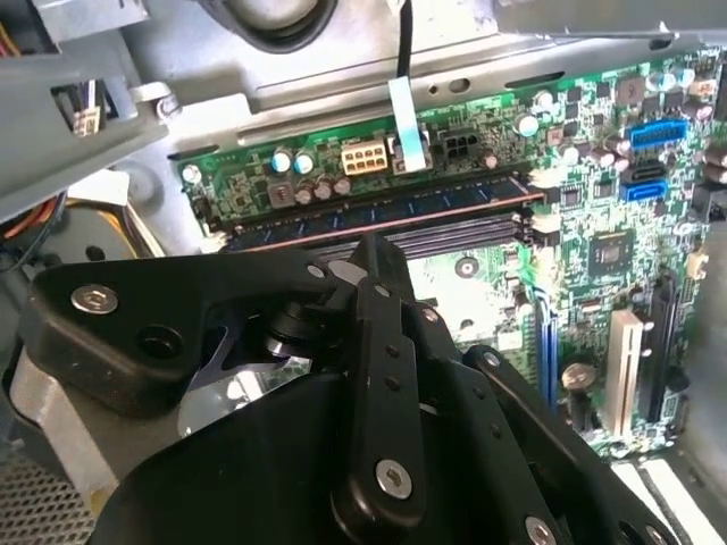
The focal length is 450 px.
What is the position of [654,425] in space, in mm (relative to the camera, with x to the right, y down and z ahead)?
(183, 96, 279)

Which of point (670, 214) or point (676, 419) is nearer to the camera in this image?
point (670, 214)

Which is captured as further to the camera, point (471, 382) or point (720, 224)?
point (720, 224)

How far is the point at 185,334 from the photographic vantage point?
73 millimetres

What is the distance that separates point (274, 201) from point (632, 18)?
0.146 metres

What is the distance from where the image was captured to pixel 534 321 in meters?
0.241

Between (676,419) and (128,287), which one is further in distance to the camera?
(676,419)

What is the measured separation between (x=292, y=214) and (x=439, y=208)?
0.219 ft

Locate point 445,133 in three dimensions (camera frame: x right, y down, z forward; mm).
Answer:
(36, -60, 194)

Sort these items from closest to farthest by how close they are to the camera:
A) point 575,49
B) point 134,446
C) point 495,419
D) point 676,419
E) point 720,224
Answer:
1. point 134,446
2. point 495,419
3. point 575,49
4. point 720,224
5. point 676,419

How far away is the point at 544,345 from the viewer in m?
0.237

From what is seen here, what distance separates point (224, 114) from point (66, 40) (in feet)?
0.211

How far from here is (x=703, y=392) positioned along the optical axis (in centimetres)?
25.1

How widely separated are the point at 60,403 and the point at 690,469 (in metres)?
0.342

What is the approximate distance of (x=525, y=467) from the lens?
76 millimetres

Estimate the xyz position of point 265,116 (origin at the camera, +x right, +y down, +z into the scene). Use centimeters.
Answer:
(-4.3, -6.9, 19.9)

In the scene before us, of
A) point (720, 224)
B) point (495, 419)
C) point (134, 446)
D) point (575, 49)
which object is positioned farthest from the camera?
point (720, 224)

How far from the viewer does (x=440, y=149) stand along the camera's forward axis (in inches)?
7.72

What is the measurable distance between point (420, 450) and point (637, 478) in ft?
0.947

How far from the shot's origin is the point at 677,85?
0.602 ft

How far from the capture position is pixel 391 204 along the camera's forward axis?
19.0cm

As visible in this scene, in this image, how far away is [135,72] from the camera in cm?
18.4

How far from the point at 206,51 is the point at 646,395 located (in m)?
0.293
